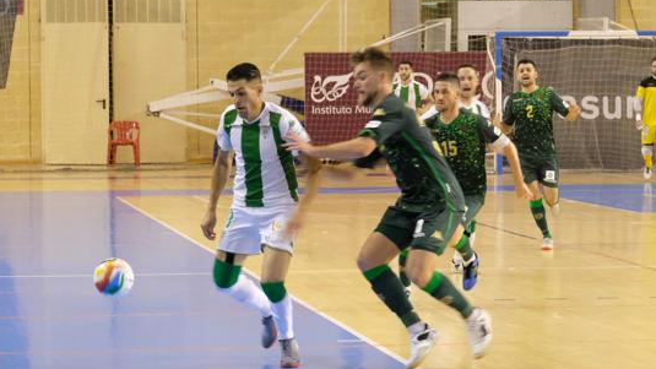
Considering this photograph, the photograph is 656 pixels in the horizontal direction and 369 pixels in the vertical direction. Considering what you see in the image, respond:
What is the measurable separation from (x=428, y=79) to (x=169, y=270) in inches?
589

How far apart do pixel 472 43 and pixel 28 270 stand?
20.2 metres

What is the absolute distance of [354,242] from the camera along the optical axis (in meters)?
14.6

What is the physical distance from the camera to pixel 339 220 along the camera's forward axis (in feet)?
56.3

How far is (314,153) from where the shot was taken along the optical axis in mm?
6955

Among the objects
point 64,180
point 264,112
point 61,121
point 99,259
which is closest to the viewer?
point 264,112

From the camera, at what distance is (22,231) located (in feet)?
52.4

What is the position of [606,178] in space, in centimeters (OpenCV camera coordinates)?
(536, -12, 2473)

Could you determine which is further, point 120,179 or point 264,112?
point 120,179

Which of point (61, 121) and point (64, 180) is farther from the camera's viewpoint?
point (61, 121)

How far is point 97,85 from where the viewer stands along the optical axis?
29.3 m

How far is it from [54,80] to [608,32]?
490 inches

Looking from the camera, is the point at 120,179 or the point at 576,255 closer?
the point at 576,255

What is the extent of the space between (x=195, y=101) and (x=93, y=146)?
2.59 meters

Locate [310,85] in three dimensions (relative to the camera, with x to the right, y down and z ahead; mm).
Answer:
(-355, -2055, 26534)

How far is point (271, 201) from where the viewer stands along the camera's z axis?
796 centimetres

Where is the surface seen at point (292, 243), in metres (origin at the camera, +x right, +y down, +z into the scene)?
(-0.22, 0.36, 7.84)

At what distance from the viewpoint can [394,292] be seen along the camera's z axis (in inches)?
303

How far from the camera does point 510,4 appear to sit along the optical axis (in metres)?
30.9

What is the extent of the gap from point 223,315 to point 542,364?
2819 millimetres

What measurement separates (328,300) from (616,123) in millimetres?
17351

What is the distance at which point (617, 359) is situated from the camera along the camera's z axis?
790cm

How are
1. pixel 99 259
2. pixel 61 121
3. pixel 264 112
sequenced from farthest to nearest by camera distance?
pixel 61 121 > pixel 99 259 > pixel 264 112
